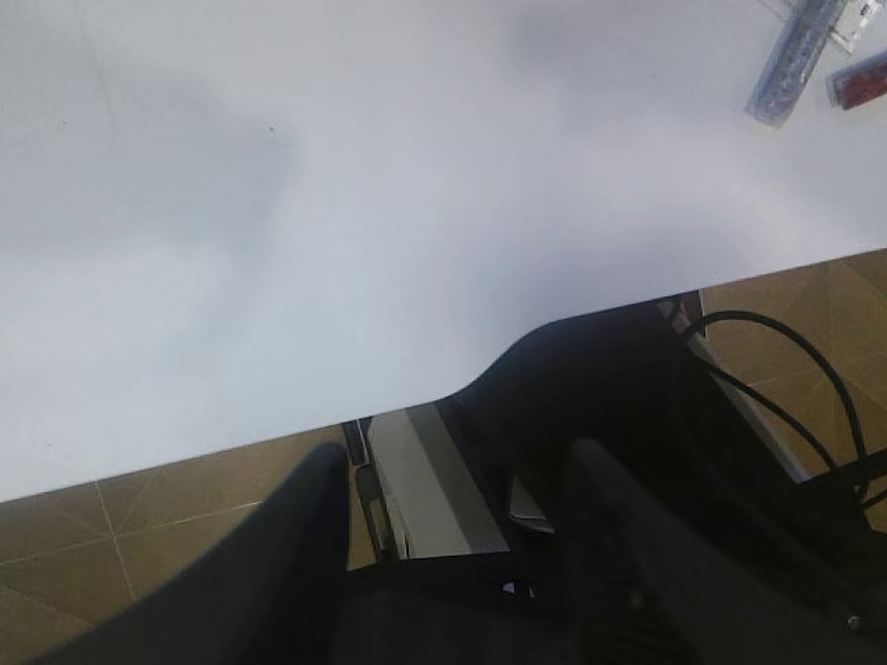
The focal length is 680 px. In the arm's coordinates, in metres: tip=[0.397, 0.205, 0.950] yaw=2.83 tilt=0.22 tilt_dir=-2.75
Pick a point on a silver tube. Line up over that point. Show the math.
Silver tube: at (790, 85)
Going straight down, the gripper lands at: (381, 289)
Error right in the image: about 0.179 m
Error up in the image: about 0.087 m
Image right, in the arm's axes = (cos(yaw), sin(yaw)) = (cos(2.83), sin(2.83)) = (-0.952, 0.307)
Image up, in the arm's axes = (-sin(yaw), cos(yaw)) = (-0.307, -0.952)
Move = error right * image right + error up * image up = 0.179 * (-0.952, 0.307) + 0.087 * (-0.307, -0.952) = (-0.197, -0.028) m
Target = tip + move = (0.397, 0.205) + (-0.197, -0.028) = (0.200, 0.177) m
Distance to move = sqrt((-0.197)^2 + (-0.028)^2) = 0.199 m
Lined up already (within 0.02 m)? 0.199 >= 0.02, so no
